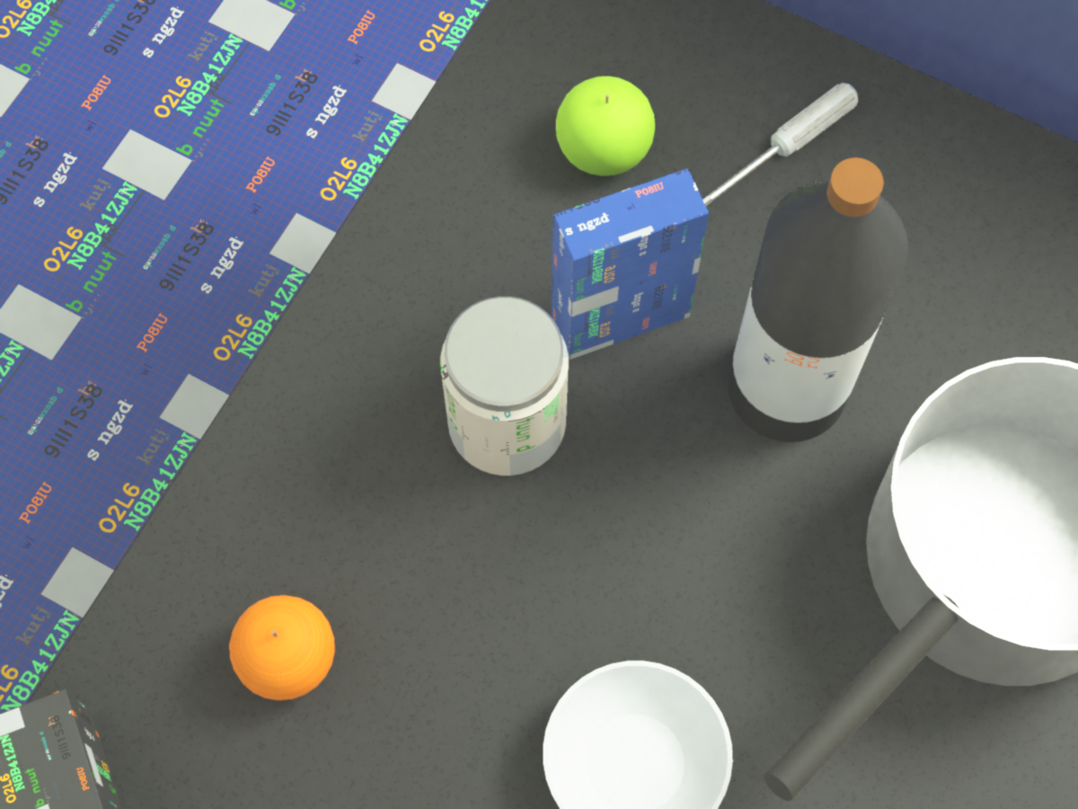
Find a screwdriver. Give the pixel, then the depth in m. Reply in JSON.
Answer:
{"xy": [799, 130], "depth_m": 1.382}

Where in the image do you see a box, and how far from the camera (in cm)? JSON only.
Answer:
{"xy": [626, 262], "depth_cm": 121.5}

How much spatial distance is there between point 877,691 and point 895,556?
11.2cm

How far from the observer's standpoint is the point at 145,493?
2.074 m

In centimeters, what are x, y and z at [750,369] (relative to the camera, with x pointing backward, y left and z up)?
(-123.9, -14.5, 2.4)

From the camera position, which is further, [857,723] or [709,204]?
[709,204]

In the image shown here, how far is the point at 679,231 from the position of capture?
1.201 metres

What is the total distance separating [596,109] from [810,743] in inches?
19.80

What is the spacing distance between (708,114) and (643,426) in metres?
0.267

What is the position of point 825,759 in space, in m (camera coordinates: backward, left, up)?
(-1.091, -0.173, -0.214)

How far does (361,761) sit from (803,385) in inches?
15.43

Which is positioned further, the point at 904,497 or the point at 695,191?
the point at 904,497

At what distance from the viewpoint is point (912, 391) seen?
132.5 centimetres

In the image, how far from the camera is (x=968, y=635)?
116.4 cm

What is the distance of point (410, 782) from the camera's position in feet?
4.002

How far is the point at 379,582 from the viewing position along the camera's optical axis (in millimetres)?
1271

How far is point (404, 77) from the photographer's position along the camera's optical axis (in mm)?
2279

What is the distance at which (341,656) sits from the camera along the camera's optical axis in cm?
125.2

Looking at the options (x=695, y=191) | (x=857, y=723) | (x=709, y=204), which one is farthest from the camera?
(x=709, y=204)
